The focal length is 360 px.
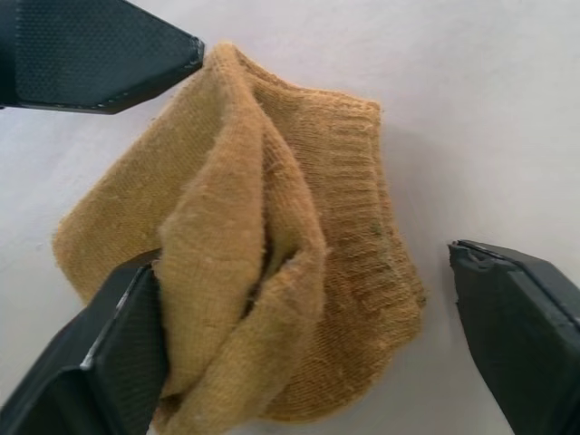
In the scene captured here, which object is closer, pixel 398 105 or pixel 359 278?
pixel 359 278

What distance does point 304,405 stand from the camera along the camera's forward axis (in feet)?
0.277

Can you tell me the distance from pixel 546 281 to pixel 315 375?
0.175 feet

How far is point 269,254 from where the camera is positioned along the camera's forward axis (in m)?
0.073

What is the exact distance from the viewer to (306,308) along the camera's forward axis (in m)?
0.068

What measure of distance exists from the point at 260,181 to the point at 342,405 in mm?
57

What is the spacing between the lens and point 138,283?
0.224ft

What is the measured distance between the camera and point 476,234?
107 millimetres

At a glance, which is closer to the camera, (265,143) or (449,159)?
(265,143)

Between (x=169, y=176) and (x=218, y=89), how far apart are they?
28 mm

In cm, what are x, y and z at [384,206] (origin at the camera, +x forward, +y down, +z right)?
(10.1, -0.3, 2.8)

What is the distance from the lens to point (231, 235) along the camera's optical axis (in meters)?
0.067

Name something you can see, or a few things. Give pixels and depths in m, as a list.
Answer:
- mustard sock (272,272): 0.071 m

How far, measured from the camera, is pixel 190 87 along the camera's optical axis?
0.086 metres

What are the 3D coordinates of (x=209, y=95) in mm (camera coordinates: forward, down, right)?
(83, -28, -18)

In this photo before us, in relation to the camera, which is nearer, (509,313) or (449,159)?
(509,313)

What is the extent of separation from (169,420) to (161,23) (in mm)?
96

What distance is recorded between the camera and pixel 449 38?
14.0 centimetres
